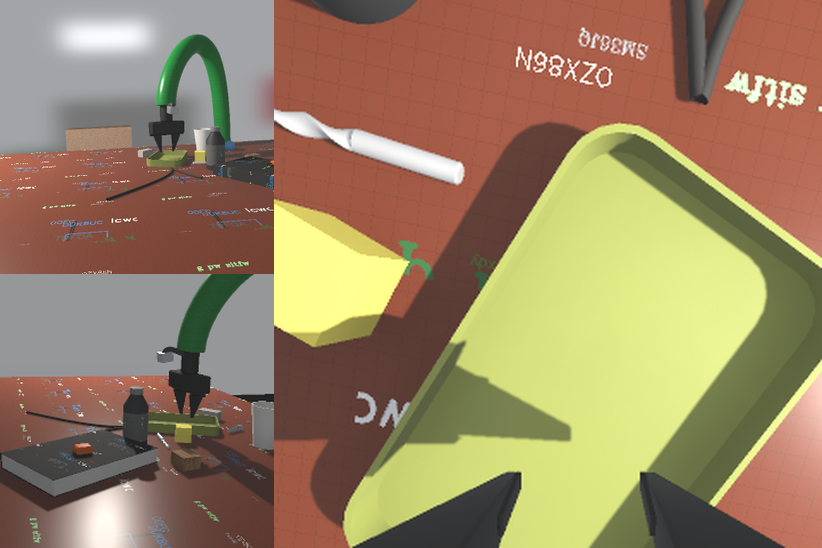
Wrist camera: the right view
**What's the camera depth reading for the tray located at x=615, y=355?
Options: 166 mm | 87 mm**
166 mm

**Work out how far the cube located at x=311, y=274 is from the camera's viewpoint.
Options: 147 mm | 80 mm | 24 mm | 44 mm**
147 mm

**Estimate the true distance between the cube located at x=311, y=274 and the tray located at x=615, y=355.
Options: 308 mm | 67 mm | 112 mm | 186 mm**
112 mm

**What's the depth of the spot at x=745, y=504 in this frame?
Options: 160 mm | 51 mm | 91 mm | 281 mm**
160 mm

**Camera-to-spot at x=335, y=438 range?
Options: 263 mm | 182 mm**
182 mm

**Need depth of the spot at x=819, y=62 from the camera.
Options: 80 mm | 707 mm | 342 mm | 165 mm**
165 mm

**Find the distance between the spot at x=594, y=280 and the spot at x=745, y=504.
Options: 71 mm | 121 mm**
121 mm

